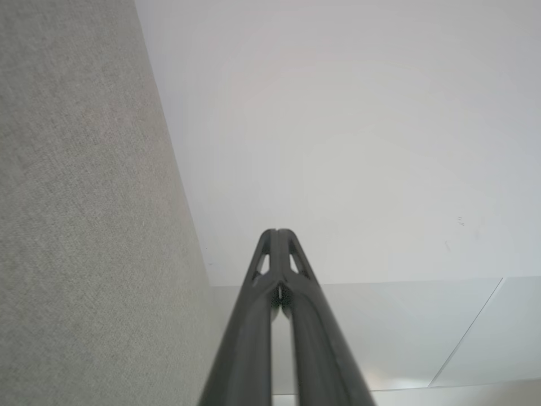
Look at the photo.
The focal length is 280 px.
What is the depth value of the point at [1, 278]? Use cm. Answer in a sentence. Answer: The point at [1, 278] has a depth from the camera of 13.7 cm.
Range to the point at [38, 88]? Use cm. Answer in a sentence. Answer: From where the picture was taken, the point at [38, 88] is about 15.8 cm away.
Which is more close to camera, the point at [156, 165] or the point at [30, 36]? Answer in a sentence. Answer: Of the two, the point at [156, 165] and the point at [30, 36], the one nearest the camera is the point at [30, 36].
Tell me how far into the scene the point at [54, 88] sits, measured from the camera. Use cm. Tell me briefly. Answer: The camera depth at the point at [54, 88] is 17.0 cm.
Range to the point at [12, 182]? Use cm. Answer in a sentence. Answer: The camera is separated from the point at [12, 182] by 14.3 cm.
Give me the depth of the point at [127, 182]. Use cm. Answer in a sentence. Answer: The camera sees the point at [127, 182] at a depth of 24.5 cm.
